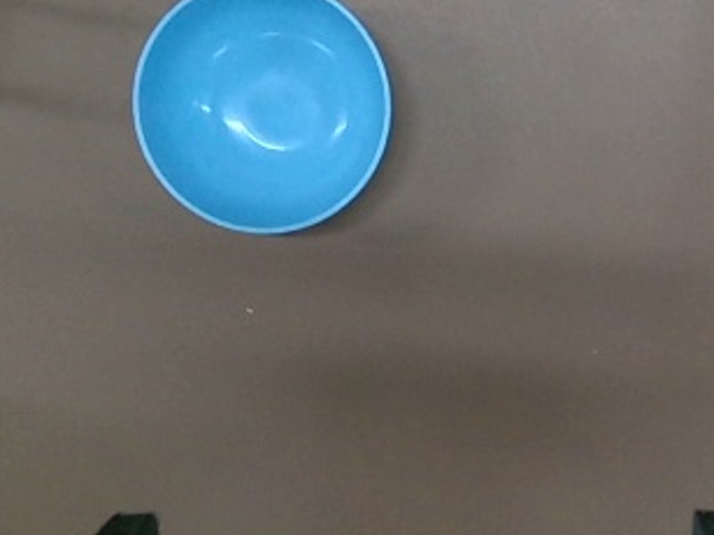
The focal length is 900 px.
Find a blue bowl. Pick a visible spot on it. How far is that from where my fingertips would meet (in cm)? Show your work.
Where the fingertips would meet: pixel (430, 530), depth ~ 16.4 cm
Blue bowl: pixel (263, 103), depth ~ 50.9 cm
Forward = object depth - fingertip depth = 50.9 - 16.4 = 34.5 cm
Right of the fingertips ~ -11.6 cm
Down from the fingertips ~ -11.1 cm
Distance = sqrt(forward**2 + right**2 + down**2) = sqrt(34.5**2 + (-11.6)**2 + (-11.1)**2) = 38.1 cm
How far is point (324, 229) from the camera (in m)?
0.532
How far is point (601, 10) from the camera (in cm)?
52.0
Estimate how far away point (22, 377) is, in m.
0.541
